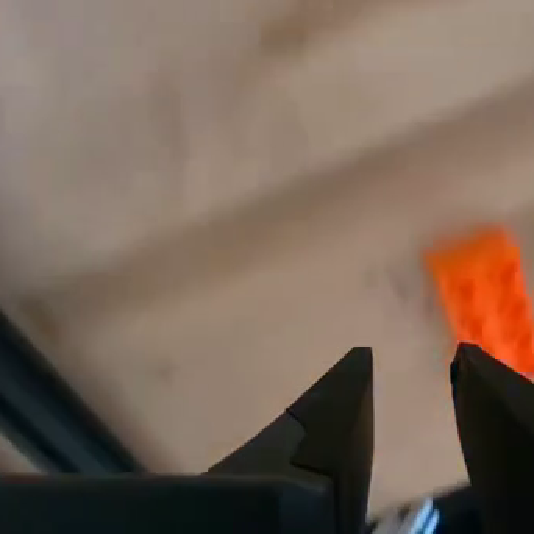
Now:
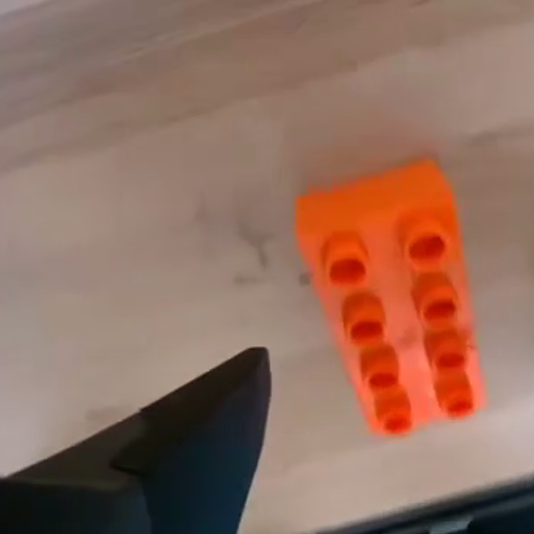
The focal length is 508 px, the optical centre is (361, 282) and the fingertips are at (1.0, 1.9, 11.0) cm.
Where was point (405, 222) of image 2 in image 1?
[488, 266]
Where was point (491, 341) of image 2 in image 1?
out of view
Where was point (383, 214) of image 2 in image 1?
[476, 262]
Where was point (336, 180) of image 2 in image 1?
[440, 241]
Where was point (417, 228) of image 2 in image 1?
[496, 269]
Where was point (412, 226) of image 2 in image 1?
[493, 268]
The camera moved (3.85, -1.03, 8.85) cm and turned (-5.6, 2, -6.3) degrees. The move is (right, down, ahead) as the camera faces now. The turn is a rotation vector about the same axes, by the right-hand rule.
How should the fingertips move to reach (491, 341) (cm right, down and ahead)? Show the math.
Same point in image 1: out of view, so can't triangulate
Depth ~ 17.6 cm
Right of the camera = (x - centre x) * depth / focal length = (491 - 361) * 17.6 / 508 = 4.5 cm
Down from the camera = (y - centre y) * depth / focal length = (341 - 282) * 17.6 / 508 = 2.0 cm
Offset = (right, down, depth) - fingertips = (4.5, 2.0, 17.6) - (1.0, 1.9, 11.0) = (3.5, 0.1, 6.6) cm
Between the fingers? no
